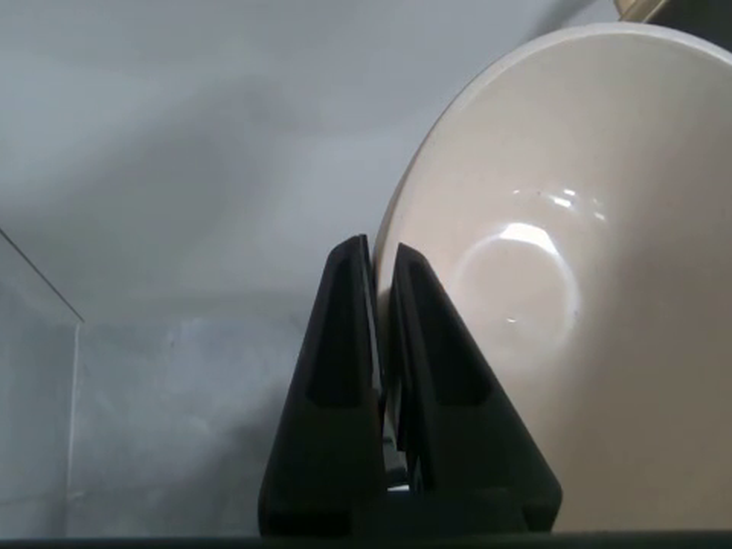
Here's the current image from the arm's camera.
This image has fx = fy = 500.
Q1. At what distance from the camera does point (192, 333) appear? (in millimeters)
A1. 740

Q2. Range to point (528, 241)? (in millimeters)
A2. 184

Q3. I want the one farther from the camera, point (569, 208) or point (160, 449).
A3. point (160, 449)

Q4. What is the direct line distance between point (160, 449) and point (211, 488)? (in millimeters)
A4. 91

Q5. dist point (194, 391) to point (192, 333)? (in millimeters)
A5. 86

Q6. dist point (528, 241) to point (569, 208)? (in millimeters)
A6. 19

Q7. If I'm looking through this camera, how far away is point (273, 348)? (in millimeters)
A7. 770

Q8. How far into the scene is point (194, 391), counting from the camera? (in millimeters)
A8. 718

